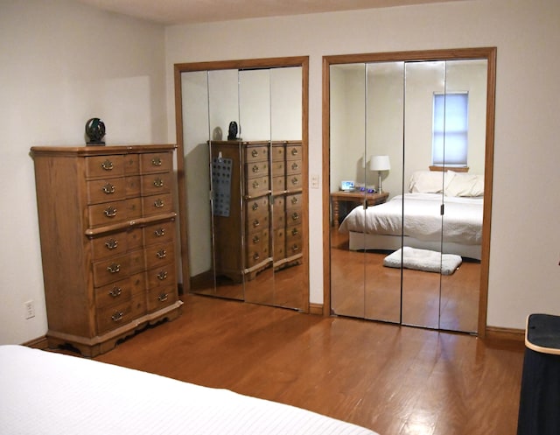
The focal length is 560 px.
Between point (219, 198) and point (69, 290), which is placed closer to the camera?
point (69, 290)

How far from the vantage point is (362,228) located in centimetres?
451

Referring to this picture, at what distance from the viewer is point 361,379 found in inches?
136

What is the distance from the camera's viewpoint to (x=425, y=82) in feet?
13.5

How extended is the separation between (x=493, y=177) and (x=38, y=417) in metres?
3.32

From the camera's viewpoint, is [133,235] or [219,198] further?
[219,198]

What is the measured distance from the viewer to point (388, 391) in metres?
3.29

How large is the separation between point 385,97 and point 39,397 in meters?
3.22

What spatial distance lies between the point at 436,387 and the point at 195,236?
2.63 metres

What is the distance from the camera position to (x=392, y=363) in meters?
3.69

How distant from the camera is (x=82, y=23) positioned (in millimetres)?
4078

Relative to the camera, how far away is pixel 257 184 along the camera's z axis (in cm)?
482

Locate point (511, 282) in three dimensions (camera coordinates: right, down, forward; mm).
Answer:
(1677, 469, 4051)

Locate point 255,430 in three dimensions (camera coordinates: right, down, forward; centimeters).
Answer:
(-7, 66, 174)

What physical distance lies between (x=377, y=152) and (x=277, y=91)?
3.21 feet

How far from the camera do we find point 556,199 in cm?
385

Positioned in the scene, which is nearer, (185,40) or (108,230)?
(108,230)

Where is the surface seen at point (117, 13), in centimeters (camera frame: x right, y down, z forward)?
(-128, -161, 440)

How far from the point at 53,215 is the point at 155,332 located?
3.84ft

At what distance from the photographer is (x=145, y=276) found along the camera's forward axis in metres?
4.21

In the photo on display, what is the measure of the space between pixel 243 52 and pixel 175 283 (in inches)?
78.5
